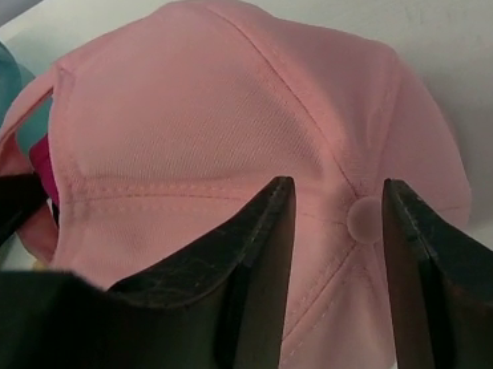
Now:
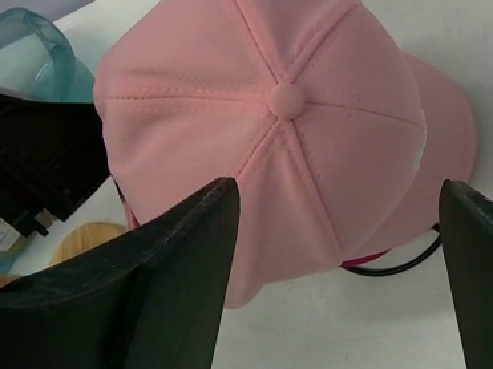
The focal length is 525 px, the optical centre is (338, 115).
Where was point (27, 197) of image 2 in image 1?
moved
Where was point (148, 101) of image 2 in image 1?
moved
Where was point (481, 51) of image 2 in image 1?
[447, 39]
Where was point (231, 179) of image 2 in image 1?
on the gripper
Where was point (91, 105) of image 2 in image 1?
moved
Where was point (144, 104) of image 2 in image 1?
moved
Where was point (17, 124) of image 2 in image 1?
moved
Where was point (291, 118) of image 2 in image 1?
moved
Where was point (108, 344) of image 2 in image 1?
on the gripper
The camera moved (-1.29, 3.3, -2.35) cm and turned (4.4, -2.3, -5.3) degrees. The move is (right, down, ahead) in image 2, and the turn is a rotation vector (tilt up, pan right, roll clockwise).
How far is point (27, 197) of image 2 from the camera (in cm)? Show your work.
Same point in image 1: it moved, so can't triangulate
Depth by eye ≈ 26.4 cm
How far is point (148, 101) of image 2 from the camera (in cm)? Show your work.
Same point in image 1: it moved, so can't triangulate
Depth by eye ≈ 21.0 cm
